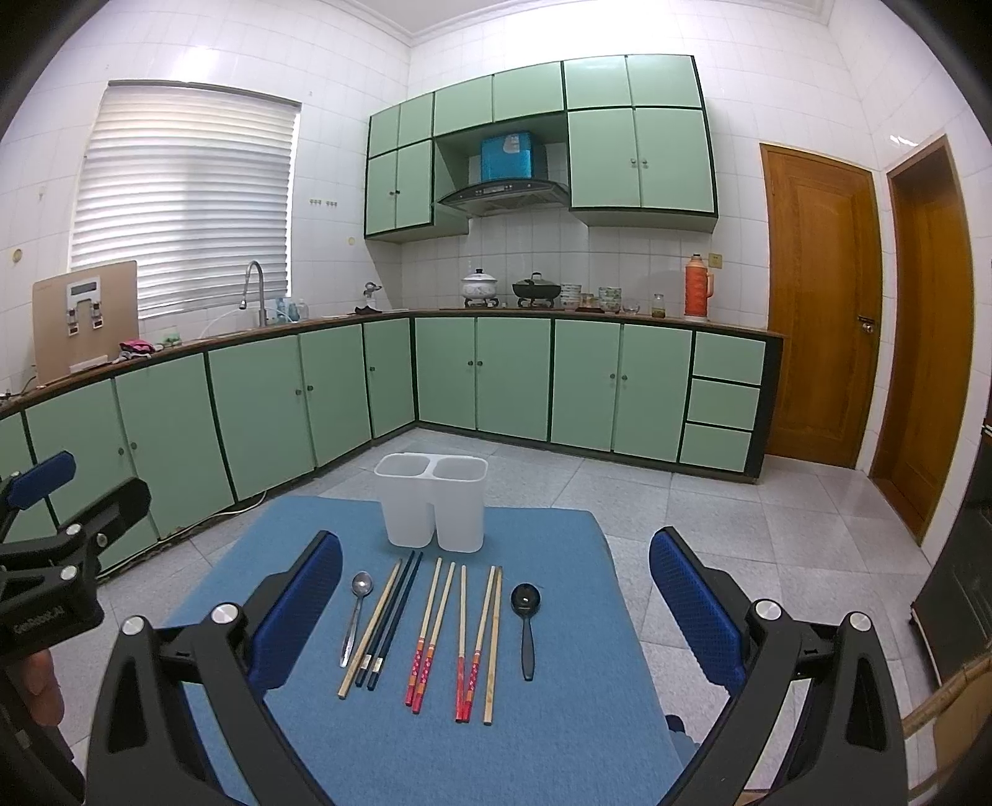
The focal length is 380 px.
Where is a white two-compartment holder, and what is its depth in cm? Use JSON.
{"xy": [433, 501], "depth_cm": 50.4}
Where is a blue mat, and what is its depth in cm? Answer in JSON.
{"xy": [558, 732], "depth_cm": 25.5}
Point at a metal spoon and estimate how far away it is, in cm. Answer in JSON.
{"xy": [355, 611], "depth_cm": 39.7}
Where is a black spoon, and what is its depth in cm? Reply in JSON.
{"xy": [526, 620], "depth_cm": 39.2}
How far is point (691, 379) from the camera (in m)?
1.69
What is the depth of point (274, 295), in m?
1.93
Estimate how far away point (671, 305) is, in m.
2.12
